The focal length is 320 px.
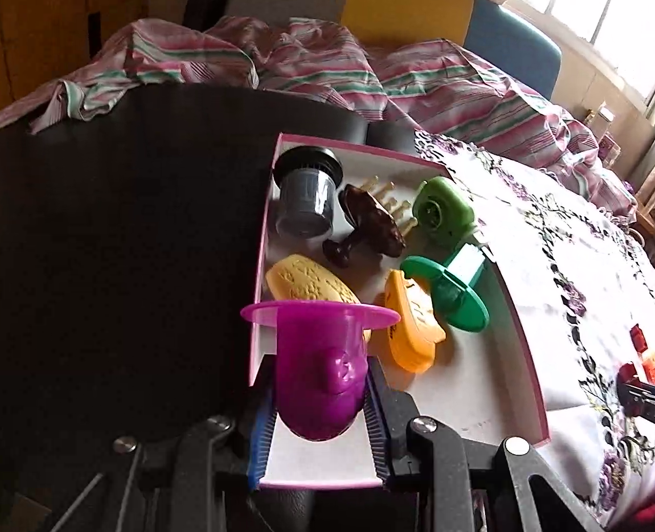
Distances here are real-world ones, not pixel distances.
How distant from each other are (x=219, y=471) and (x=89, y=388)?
153 mm

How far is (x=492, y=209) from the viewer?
1.200ft

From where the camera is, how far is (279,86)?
0.556 meters

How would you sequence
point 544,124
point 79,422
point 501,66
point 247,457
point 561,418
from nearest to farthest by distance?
1. point 247,457
2. point 79,422
3. point 561,418
4. point 544,124
5. point 501,66

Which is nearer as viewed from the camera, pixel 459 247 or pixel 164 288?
pixel 164 288

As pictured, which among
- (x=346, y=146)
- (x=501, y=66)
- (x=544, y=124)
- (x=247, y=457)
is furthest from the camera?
(x=501, y=66)

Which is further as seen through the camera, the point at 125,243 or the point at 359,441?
the point at 125,243

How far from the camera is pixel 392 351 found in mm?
189

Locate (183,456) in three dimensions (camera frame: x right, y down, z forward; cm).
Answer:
(-3.5, 4.6, 6.0)

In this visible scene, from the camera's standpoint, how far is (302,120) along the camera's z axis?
16.07 inches

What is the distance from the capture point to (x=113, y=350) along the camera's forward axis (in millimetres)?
167

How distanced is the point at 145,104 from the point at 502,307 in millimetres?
531

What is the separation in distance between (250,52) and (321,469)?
78.1 centimetres

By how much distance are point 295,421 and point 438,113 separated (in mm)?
695

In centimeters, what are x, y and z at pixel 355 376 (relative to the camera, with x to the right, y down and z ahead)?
(0.9, 3.6, 9.8)

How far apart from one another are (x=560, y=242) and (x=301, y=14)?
2.976ft

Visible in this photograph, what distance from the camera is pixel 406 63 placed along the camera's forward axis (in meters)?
0.626

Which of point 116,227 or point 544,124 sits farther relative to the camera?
point 544,124

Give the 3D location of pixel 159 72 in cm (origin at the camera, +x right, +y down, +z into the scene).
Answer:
(-29.5, -35.1, 42.4)

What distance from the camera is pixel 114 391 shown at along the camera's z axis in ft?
0.494

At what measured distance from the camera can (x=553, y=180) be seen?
504mm

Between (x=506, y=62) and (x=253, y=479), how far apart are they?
3.769 ft

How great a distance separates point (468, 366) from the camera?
0.205m
